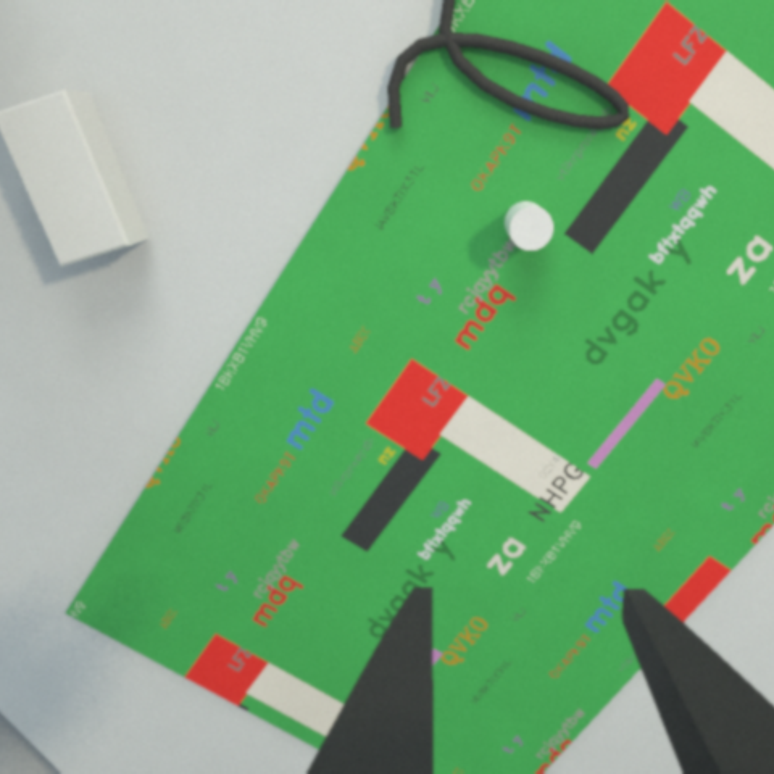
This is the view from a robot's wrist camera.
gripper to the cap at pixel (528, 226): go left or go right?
right

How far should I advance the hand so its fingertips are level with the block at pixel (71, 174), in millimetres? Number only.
206

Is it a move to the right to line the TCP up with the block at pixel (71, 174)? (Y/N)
N

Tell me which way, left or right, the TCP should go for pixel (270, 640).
left

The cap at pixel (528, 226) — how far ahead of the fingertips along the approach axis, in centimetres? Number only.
20.7

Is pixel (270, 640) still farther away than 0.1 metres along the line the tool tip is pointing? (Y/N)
Y

